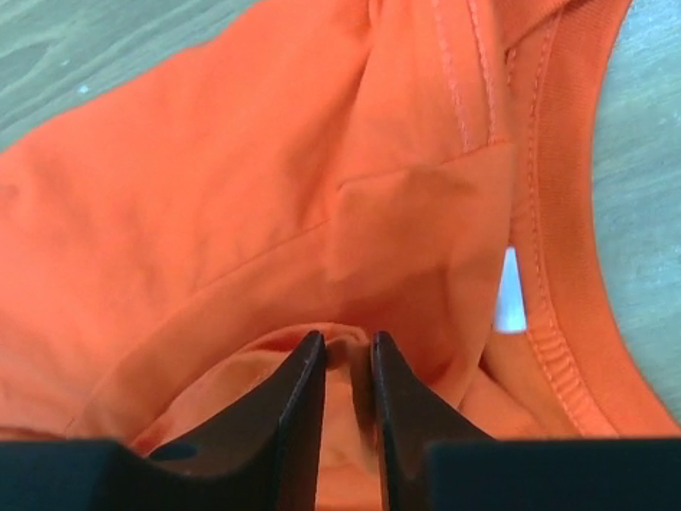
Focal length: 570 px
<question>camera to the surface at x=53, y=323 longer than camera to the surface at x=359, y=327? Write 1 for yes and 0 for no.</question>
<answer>1</answer>
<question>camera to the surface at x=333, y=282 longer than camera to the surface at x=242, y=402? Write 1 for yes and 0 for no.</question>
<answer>1</answer>
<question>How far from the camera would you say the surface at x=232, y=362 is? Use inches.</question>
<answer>7.7 inches</answer>
